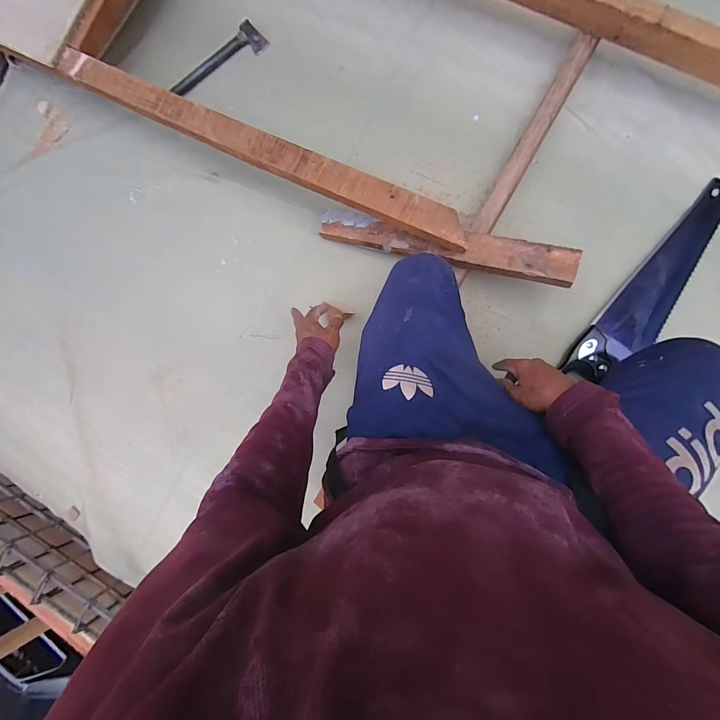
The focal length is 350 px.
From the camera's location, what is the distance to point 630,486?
0.357 meters

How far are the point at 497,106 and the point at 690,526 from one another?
30.77 inches

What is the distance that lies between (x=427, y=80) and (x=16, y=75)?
109.6 cm

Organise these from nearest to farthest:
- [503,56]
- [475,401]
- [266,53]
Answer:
[475,401] → [503,56] → [266,53]

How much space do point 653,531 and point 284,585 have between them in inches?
13.68

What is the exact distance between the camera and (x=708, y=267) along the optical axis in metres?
0.663

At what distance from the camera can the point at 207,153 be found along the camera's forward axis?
2.688ft

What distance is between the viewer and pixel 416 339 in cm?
49.9

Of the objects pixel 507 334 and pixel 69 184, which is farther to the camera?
pixel 69 184

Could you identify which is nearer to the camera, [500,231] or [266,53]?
[500,231]

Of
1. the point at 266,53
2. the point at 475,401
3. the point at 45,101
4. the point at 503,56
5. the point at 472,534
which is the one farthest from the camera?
the point at 45,101

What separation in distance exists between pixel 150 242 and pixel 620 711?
3.300ft

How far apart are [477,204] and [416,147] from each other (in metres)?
0.186

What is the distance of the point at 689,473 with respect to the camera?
1.351 ft

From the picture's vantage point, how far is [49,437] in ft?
2.802

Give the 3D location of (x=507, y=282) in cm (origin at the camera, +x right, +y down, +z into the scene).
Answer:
(29.8, -15.8, 70.2)

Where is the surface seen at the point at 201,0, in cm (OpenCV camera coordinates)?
(-39.1, -88.6, 85.2)

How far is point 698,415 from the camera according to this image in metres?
0.435

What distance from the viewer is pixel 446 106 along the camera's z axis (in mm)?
745

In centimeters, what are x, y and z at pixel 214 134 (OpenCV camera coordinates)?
(-28.4, -44.0, 67.6)

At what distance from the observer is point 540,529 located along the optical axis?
0.900 feet

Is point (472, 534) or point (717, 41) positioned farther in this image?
point (717, 41)

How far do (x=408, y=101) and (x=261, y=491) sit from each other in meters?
0.839
